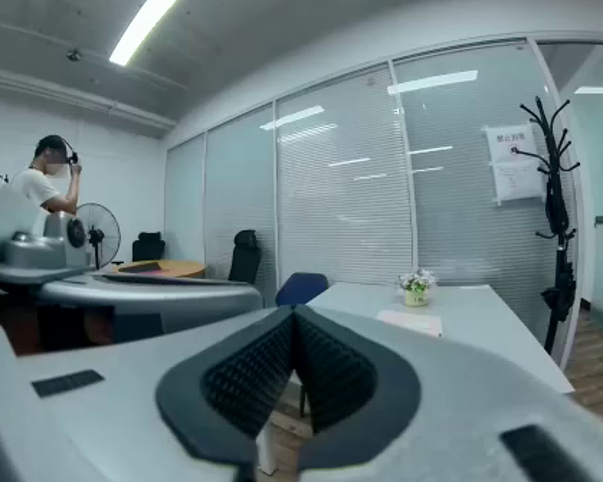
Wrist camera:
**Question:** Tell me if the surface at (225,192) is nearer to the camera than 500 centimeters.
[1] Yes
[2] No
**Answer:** [1] Yes

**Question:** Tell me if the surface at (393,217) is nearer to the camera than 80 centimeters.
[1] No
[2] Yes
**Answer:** [1] No

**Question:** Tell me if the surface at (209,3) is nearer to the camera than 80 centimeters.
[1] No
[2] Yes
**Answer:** [1] No

